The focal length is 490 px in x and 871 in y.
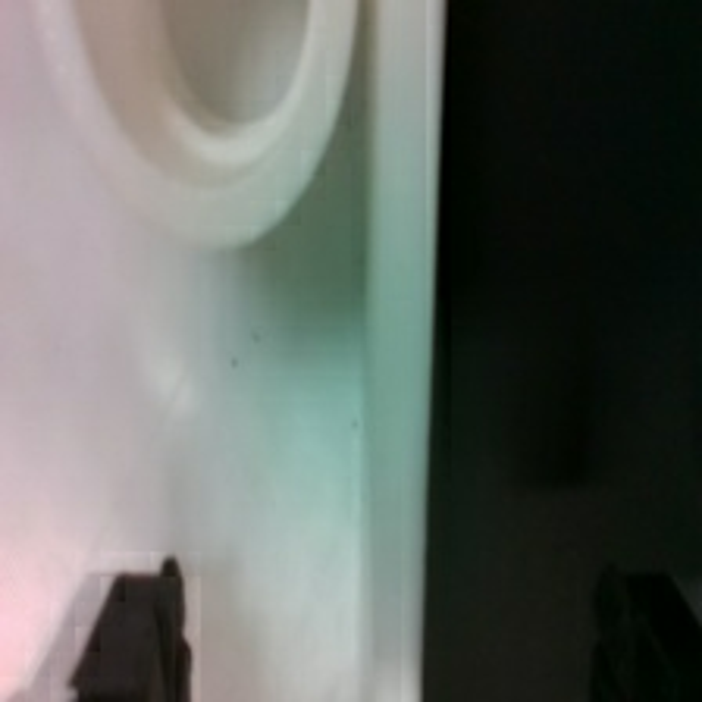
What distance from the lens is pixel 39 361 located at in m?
0.087

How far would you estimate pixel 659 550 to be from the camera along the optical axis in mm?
103

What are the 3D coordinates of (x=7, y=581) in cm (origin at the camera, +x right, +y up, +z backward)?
(-6.7, -2.5, -9.5)

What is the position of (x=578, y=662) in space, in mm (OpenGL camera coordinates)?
(48, -38, -107)

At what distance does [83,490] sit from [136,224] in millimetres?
31

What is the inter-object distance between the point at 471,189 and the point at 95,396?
0.070 metres

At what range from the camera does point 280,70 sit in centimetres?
8.1

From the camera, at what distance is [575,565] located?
0.103 meters

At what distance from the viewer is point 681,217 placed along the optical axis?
0.295ft

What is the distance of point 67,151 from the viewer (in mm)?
81

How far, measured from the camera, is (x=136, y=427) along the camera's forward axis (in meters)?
0.090

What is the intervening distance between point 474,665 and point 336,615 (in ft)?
0.102

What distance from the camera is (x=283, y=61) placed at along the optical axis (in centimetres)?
8.1

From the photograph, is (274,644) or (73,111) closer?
(73,111)

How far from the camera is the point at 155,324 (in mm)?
87

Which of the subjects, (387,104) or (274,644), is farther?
(274,644)

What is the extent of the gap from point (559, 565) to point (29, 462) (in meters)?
0.103

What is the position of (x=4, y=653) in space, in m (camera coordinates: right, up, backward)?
(-0.070, -0.034, -0.098)

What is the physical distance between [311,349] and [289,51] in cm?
2.9

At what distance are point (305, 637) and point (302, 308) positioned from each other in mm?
39
